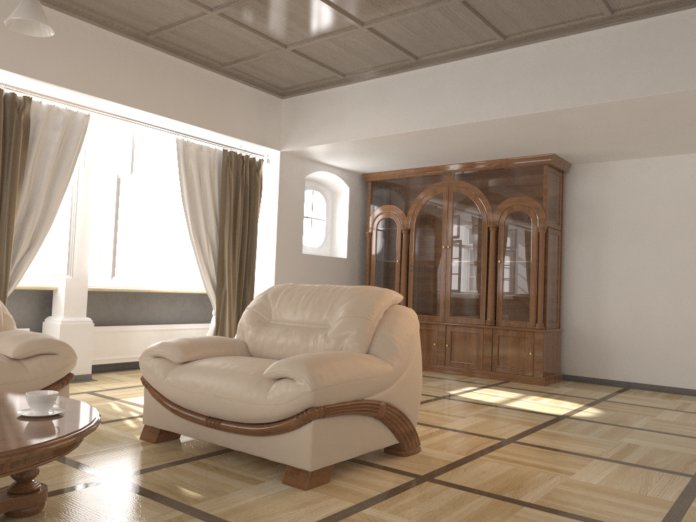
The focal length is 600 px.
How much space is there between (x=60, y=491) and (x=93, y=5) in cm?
354

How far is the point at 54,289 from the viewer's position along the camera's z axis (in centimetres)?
511

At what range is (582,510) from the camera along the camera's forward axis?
249cm

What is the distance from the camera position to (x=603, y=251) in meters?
6.22

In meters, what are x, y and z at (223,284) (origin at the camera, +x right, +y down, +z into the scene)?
(-1.22, 0.23, 5.88)

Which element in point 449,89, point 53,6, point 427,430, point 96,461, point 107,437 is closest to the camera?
point 96,461

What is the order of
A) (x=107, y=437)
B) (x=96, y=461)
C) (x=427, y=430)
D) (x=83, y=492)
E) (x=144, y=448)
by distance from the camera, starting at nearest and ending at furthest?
1. (x=83, y=492)
2. (x=96, y=461)
3. (x=144, y=448)
4. (x=107, y=437)
5. (x=427, y=430)

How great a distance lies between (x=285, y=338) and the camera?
3393 mm

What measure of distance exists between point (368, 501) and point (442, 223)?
4.59 meters

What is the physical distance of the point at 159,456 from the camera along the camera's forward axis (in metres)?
3.03

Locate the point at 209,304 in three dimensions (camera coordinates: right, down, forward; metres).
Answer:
(-1.55, 0.48, 6.75)

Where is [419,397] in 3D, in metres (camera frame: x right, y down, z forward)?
(0.39, 0.75, 3.33)

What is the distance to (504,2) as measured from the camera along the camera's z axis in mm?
4176

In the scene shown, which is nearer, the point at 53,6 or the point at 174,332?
the point at 53,6

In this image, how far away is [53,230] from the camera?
5357 millimetres

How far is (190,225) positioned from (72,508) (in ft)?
11.9

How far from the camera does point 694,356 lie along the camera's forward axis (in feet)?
18.6

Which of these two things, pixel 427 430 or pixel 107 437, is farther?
pixel 427 430

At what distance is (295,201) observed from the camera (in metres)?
6.54

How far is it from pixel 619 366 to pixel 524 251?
148cm

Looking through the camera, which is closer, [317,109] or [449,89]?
[449,89]

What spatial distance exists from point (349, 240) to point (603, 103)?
355cm

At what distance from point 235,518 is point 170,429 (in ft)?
3.54
